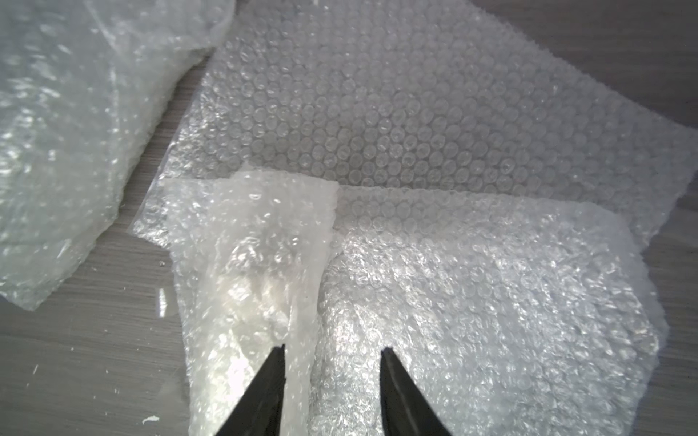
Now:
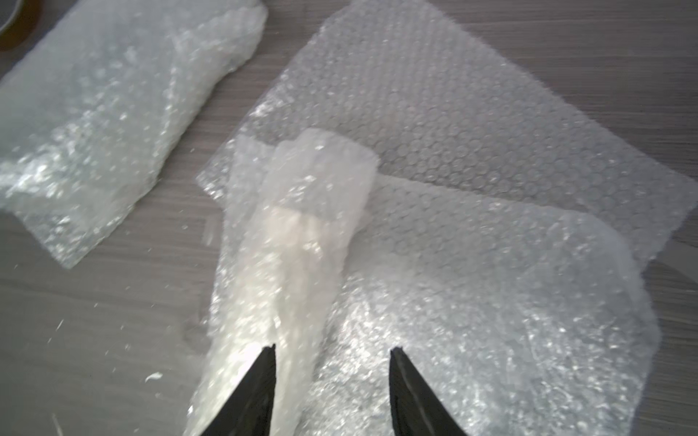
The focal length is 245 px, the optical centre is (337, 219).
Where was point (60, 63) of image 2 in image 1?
out of view
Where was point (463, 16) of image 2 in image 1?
out of view
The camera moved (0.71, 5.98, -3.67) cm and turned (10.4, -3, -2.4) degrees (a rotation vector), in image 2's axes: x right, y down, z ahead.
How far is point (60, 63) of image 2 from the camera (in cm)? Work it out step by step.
In image 1: out of view, so can't triangulate
Depth ~ 15.8 cm
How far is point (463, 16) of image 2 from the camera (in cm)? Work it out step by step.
In image 1: out of view, so can't triangulate
Depth ~ 20.6 cm
